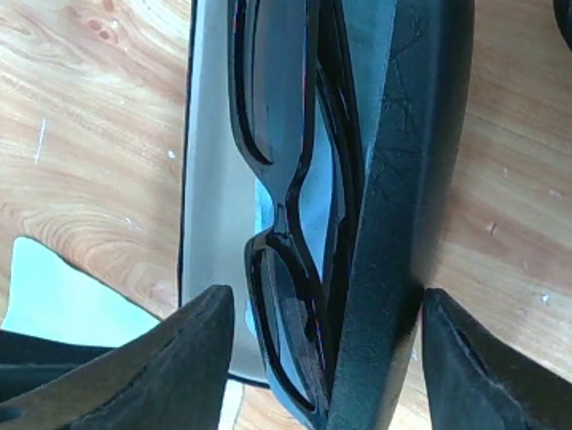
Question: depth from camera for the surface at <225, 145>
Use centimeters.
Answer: 20.2 centimeters

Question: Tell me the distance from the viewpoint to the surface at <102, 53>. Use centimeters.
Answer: 24.3 centimeters

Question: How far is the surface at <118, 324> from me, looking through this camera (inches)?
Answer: 11.3 inches

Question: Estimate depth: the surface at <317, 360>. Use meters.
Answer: 0.173 meters

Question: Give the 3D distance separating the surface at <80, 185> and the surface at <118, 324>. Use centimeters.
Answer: 6.4 centimeters

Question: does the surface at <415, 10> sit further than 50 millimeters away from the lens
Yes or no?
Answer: yes

